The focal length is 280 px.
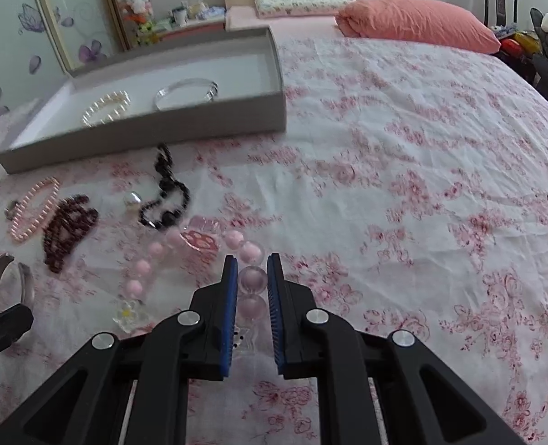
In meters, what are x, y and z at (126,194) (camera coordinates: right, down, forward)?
(-0.107, -0.019, 0.184)

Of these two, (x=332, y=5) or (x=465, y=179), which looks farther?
(x=332, y=5)

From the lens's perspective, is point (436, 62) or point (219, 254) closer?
point (219, 254)

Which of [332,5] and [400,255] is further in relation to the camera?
[332,5]

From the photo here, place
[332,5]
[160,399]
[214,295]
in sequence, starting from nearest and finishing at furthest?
1. [160,399]
2. [214,295]
3. [332,5]

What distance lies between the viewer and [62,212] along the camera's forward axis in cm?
16.7

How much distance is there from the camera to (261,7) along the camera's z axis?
1.339 metres

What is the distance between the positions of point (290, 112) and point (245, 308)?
0.172 meters

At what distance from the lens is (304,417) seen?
10.0 cm

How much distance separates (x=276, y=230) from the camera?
0.519ft

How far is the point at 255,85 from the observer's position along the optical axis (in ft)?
0.844

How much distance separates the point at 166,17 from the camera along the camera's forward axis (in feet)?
5.220

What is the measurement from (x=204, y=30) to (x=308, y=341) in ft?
6.507

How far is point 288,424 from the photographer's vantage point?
98 mm

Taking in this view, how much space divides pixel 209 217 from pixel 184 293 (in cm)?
5.0

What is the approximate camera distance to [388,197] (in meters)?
0.166

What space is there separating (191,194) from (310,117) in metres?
0.118

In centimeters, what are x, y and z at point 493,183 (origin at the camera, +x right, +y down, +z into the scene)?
(17.0, -2.4, 16.5)

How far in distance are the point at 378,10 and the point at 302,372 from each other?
1.214m

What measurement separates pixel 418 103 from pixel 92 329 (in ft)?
1.036

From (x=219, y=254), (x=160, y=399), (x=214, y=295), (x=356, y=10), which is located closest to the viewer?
(x=160, y=399)

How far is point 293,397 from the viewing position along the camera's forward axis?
106mm

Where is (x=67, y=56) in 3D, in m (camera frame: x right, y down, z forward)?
(-1.154, -0.904, 1.043)
